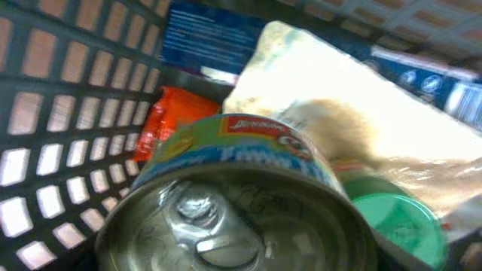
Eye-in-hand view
With x set to the can at 203,193's center column, would img[:, x:] contain the green-lidded jar at 395,214's center?
Answer: yes
Suppose the green-lidded jar at 395,214 and the can at 203,193 traded spots. Would the green-lidded jar at 395,214 then be nearer the camera than the can at 203,193?
Answer: yes
Suppose a robot drags the green-lidded jar at 395,214 a little to the right. Relative to the image, is that away from the centre or toward the centre?
Answer: away from the centre
